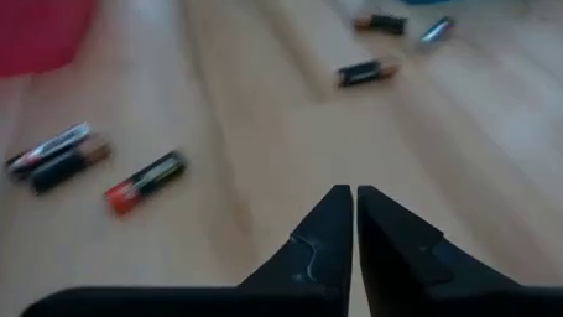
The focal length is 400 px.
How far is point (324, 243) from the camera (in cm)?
7.0
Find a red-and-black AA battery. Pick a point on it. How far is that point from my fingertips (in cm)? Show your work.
Where the fingertips would meet: at (353, 201), depth ≈ 10.9 cm
Red-and-black AA battery: at (166, 169), depth ≈ 23.8 cm
Ahead = object depth - fingertip depth = 23.8 - 10.9 = 12.9 cm
Right of the fingertips ≈ -9.8 cm
Down from the fingertips ≈ 0.3 cm
Total distance = sqrt(ahead^2 + right^2 + down^2) = sqrt(12.9^2 + (-9.8)^2 + 0.3^2) = 16.2 cm
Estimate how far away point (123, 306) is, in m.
0.034
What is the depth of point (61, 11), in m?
0.320
